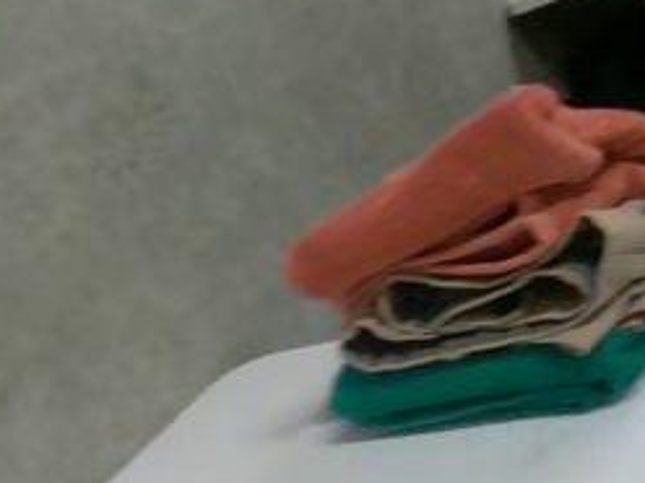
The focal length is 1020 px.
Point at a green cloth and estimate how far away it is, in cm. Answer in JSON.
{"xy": [516, 383], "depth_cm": 58.3}
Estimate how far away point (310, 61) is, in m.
1.20
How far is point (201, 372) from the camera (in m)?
0.93
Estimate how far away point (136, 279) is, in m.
0.89
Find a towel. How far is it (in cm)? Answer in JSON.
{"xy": [500, 190], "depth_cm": 56.4}
